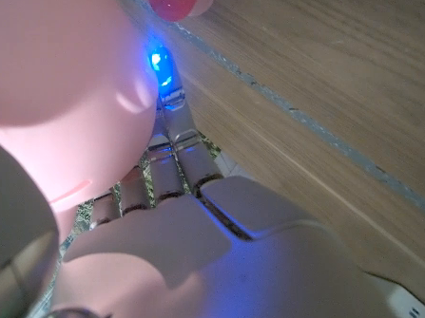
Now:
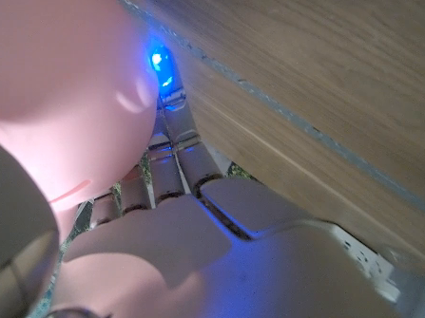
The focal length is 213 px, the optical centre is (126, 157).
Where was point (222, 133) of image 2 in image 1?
[264, 162]
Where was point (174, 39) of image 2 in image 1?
[222, 63]
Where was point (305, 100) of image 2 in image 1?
[369, 136]
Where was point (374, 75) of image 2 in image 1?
out of view
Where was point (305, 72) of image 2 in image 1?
[371, 106]
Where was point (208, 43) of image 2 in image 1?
[260, 70]
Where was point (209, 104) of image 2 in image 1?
[254, 131]
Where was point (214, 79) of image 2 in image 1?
[262, 106]
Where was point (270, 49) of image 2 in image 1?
[330, 80]
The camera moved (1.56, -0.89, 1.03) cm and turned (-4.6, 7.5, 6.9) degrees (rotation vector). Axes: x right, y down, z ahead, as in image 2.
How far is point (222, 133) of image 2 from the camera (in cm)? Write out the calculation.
Same point in image 1: (264, 162)
Lens distortion: small
Corrected for the turn = (264, 162) rotated by (4.6, -7.5, -6.9) degrees = (226, 131)
Shift in x = 226 - 222 = 4 px, too small to triangulate
Depth ~ 45.3 cm
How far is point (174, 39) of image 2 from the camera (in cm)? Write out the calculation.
Same point in image 1: (222, 63)
Lens distortion: small, but non-square pixels can throw off triangulation
Depth ~ 30.9 cm
